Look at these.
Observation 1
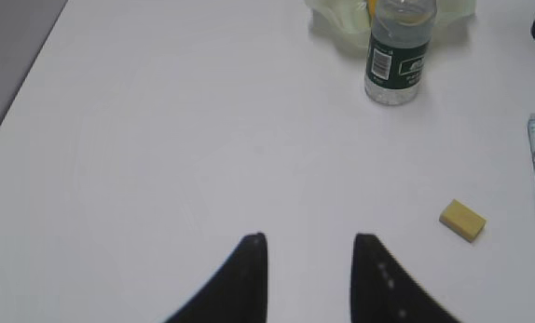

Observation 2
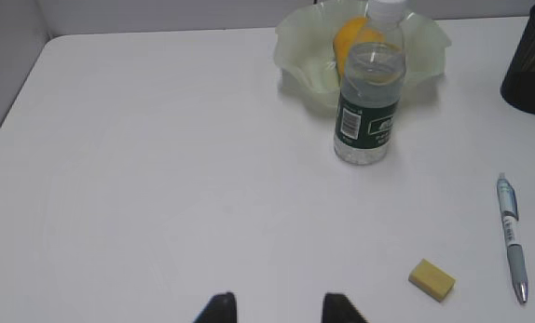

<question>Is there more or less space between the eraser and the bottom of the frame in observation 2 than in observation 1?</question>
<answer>less</answer>
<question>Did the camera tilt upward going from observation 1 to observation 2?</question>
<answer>yes</answer>
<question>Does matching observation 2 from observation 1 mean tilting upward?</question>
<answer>yes</answer>
